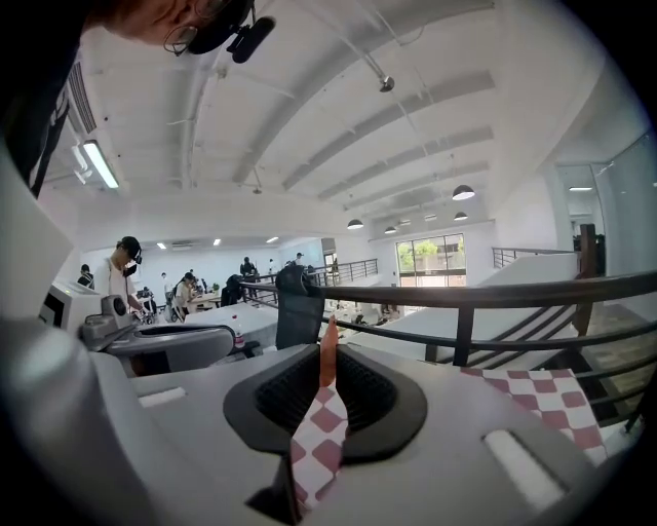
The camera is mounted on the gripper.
Depth estimate for the thin orange shrimp at (329,354), please. In centimeters, please.
11

depth of the spot at pixel (281,252)
In centimeters, please.
544

If you stretched a string from the spot at pixel (281,252) straight to the thin orange shrimp at (329,354), how long would it be (centimeters)?
563

I want to know how far the spot at pixel (269,205) is from the spot at pixel (258,192). In centimeters, please.
131

depth from camera for the spot at pixel (269,205)
In centimeters, please.
423

